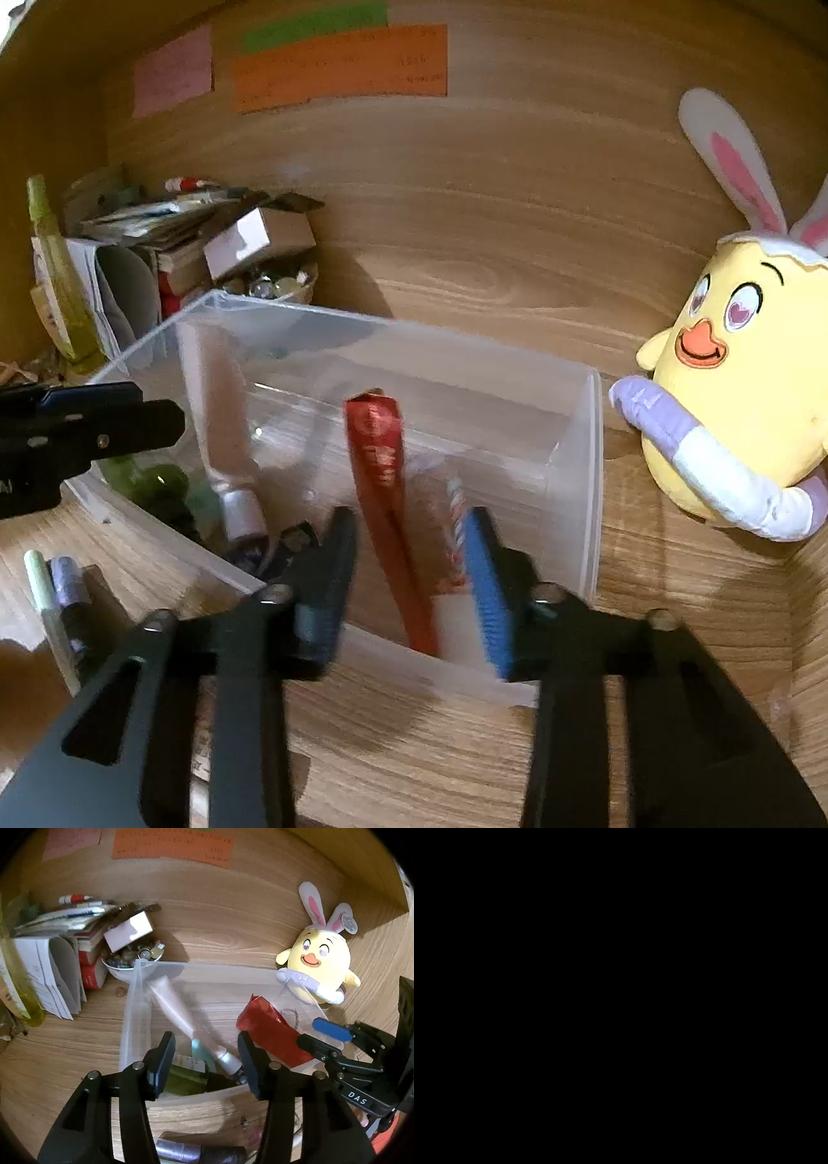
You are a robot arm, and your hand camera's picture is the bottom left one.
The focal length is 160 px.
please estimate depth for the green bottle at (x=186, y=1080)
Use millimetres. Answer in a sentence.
From where the picture was taken, the green bottle at (x=186, y=1080) is about 116 mm away.
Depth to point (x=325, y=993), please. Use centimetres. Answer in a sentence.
Measured from the camera, point (x=325, y=993) is 24.0 cm away.
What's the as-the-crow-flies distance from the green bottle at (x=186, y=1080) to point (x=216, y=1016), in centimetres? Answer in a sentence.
Measured point to point, the green bottle at (x=186, y=1080) and point (x=216, y=1016) are 14.1 cm apart.
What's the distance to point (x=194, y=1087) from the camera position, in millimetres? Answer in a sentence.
The distance between the lens and point (x=194, y=1087) is 115 mm.
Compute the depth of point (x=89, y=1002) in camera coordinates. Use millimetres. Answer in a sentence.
Looking through the camera, point (x=89, y=1002) is about 207 mm away.
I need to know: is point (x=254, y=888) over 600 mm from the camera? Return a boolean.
false
